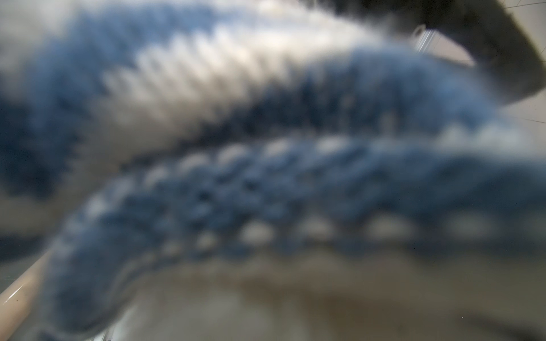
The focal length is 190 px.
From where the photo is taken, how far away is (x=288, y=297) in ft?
0.191

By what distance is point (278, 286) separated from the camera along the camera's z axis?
5.8 cm

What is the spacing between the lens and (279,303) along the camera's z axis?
5.8 centimetres

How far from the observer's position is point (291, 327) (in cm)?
5.7

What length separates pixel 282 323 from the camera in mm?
57

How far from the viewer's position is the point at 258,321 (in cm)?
5.6
